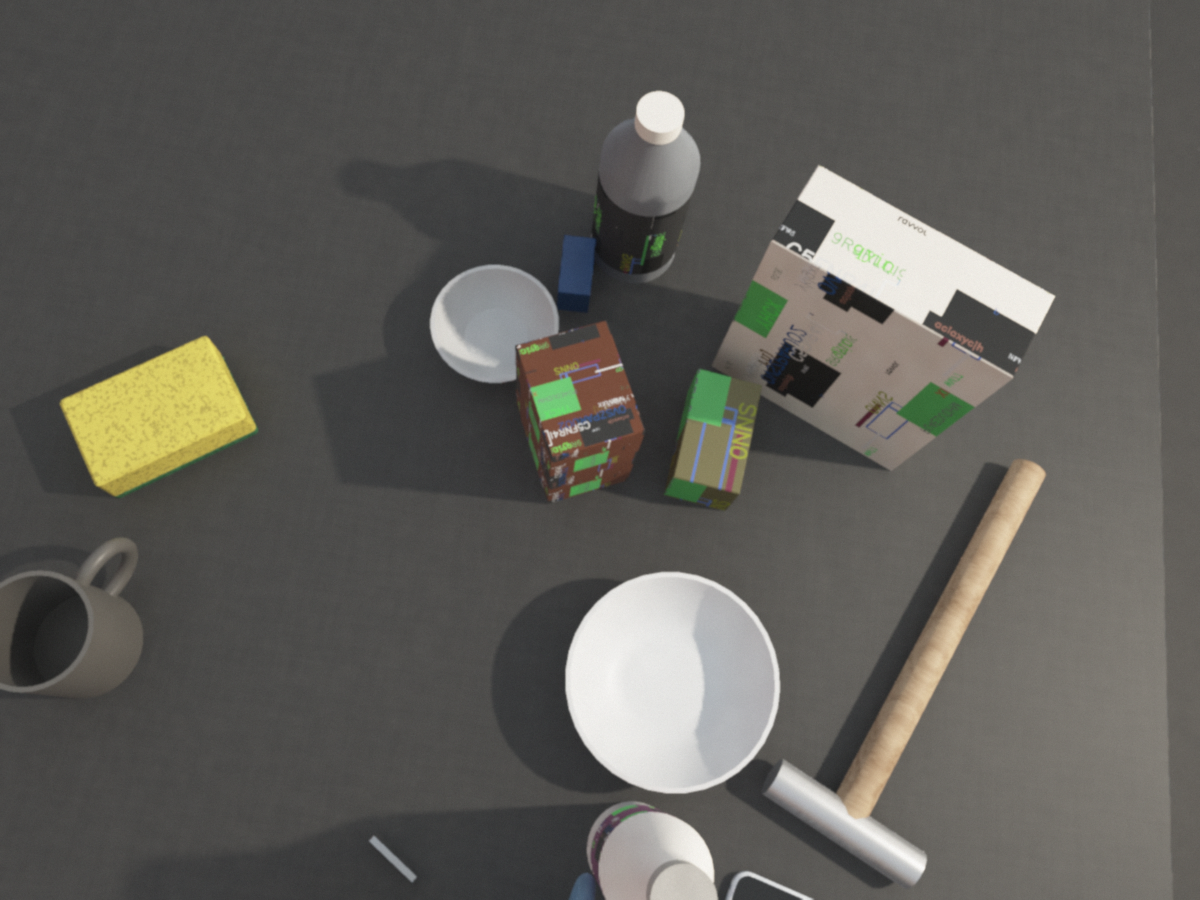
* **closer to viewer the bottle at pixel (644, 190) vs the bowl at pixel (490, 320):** bottle
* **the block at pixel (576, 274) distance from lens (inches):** 29.3
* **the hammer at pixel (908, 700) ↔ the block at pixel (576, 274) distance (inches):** 15.1
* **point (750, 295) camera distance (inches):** 25.2
